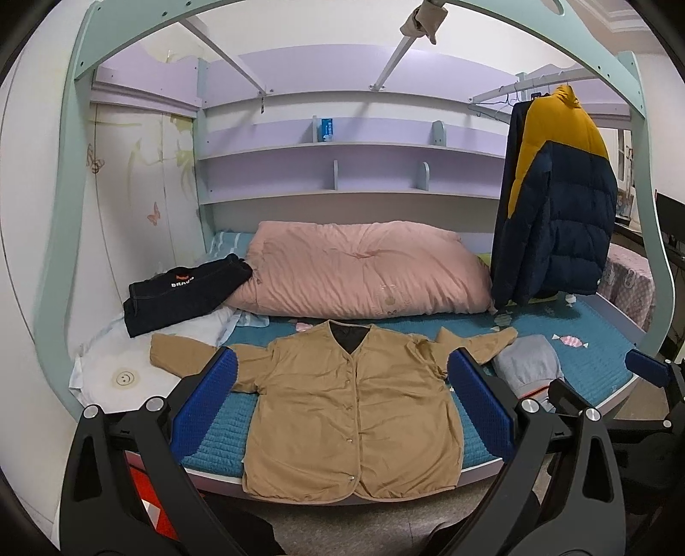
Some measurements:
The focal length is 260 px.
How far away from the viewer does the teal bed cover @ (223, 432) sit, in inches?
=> 19 in.
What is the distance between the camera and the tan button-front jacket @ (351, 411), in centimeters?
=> It's roughly 56 cm from the lens.
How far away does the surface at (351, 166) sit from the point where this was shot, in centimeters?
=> Looks like 130 cm.
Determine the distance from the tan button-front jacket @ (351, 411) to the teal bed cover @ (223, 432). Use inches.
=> 12 in or so.
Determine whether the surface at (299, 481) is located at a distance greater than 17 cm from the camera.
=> Yes.
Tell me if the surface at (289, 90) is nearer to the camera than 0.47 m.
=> No.
